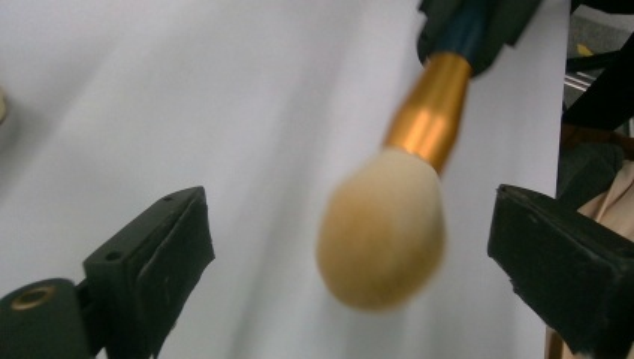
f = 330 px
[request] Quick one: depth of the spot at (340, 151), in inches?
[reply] ~7.9 inches
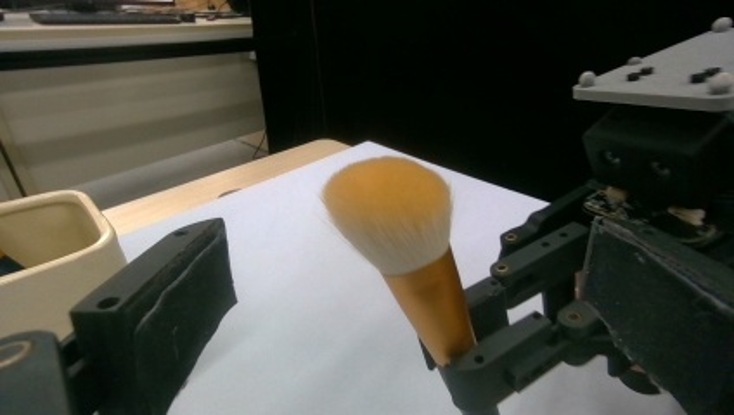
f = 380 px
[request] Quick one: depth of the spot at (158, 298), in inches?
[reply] ~2.6 inches
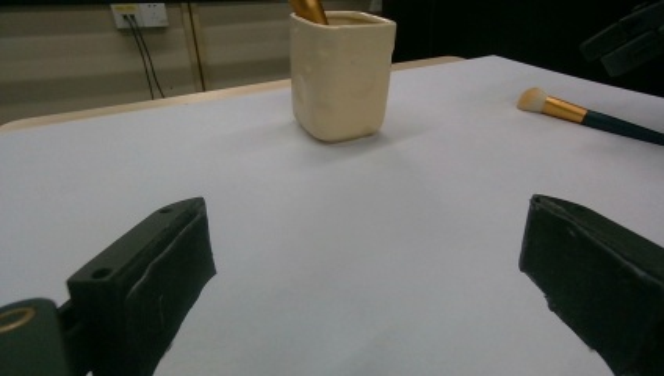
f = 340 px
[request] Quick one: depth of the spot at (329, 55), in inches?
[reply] ~11.2 inches
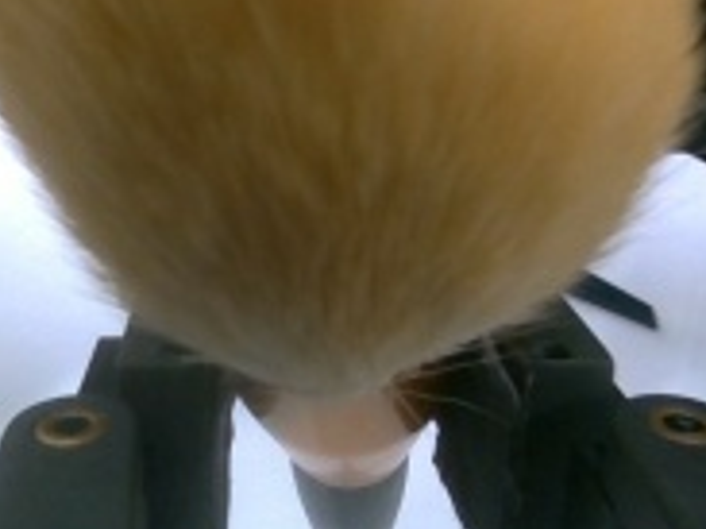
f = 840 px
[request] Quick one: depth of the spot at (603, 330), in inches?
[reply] ~16.2 inches
